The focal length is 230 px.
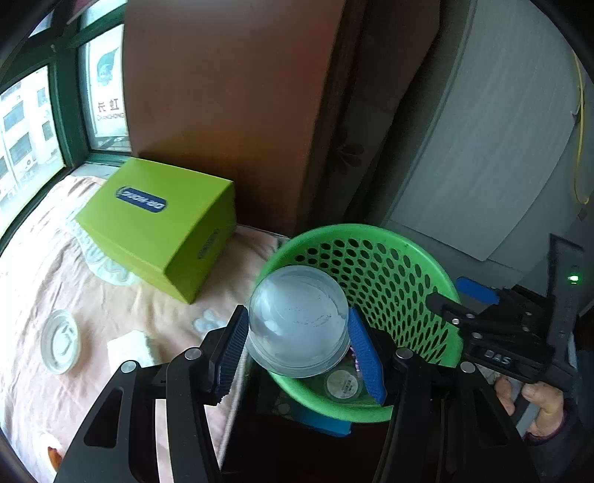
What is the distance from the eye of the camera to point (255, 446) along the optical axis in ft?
1.005

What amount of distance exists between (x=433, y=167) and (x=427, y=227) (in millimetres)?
171

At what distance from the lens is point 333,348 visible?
124 millimetres

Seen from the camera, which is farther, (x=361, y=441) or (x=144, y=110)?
(x=361, y=441)

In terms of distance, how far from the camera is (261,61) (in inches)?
6.66

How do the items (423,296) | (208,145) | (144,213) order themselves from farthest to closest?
(423,296)
(208,145)
(144,213)

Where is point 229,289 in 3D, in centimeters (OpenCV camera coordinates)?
(-8.4, 4.6, 27.8)

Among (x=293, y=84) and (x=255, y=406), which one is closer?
(x=293, y=84)

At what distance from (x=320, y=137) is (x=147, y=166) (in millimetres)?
246

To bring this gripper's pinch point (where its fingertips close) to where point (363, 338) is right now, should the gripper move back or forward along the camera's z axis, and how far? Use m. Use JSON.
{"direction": "back", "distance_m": 0.040}

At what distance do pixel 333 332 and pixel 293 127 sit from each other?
0.208m

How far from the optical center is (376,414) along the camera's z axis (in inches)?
6.41

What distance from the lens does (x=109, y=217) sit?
0.210 meters

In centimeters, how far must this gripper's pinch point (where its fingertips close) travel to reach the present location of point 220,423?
16.4

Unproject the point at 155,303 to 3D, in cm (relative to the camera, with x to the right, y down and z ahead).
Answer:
(-17.9, 6.5, 24.7)

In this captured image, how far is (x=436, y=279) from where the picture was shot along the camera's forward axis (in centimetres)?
28.4

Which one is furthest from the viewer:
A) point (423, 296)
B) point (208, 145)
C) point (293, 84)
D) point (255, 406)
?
point (255, 406)

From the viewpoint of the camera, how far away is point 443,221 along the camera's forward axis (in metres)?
0.492

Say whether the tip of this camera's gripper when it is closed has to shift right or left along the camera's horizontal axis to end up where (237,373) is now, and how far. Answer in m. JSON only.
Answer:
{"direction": "left", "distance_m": 0.063}

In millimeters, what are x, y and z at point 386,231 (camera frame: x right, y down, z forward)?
(139, -33, 333)

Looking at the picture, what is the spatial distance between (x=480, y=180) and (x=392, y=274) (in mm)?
329

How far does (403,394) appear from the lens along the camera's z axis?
5.4 cm

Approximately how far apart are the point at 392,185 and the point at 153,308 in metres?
0.560

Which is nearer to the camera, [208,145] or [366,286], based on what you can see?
[208,145]

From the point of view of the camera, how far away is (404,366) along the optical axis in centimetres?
6.7

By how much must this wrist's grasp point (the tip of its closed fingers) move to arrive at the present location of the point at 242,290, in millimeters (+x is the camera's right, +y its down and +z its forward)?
(-67, 12, 149)

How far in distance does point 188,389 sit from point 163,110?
0.321 metres
